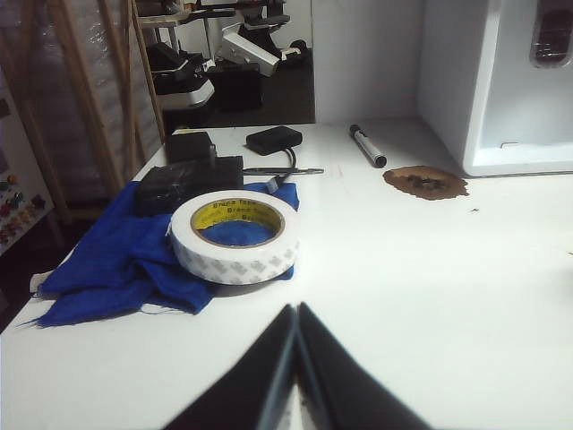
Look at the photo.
1. How far off is the spot at pixel (406,237) from whoever took this picture?
A) 410mm
B) 243mm
A)
2. How far off is the spot at pixel (269,113) from whoever took this picture?
A) 3201mm
B) 4509mm
C) 2272mm
D) 1613mm
A)
3. How far off is the spot at pixel (528,215) from whoever took this picture?
A) 793mm
B) 425mm
B)
4. How far off is the spot at pixel (457,64) from whoever took this picture?
A) 231mm
B) 499mm
B)
5. How far off is the spot at pixel (431,210) from whoever took this picture?
A) 208mm
B) 306mm
C) 142mm
D) 449mm
D)
6. How far off is the spot at pixel (108,38) from whoever took this picture?
A) 1322mm
B) 1922mm
C) 2795mm
B)
